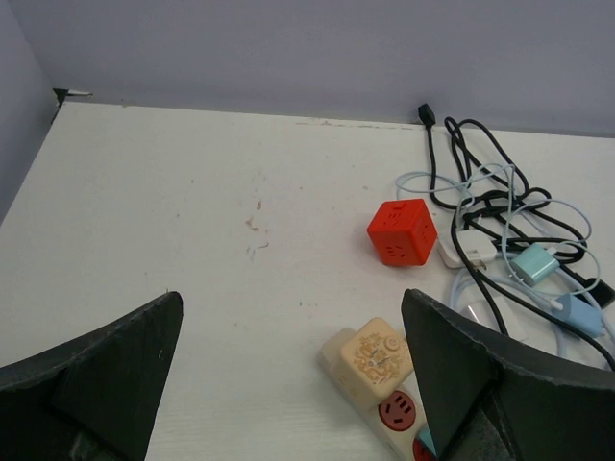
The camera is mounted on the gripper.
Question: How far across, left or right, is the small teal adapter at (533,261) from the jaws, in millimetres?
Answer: Right by 292 millimetres.

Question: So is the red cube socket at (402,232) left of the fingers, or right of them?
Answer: Right.

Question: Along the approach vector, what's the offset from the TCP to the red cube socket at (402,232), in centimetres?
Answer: Approx. 20.2 centimetres.

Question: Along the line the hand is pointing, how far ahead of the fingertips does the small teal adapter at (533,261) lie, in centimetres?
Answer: Approx. 20.8 centimetres.

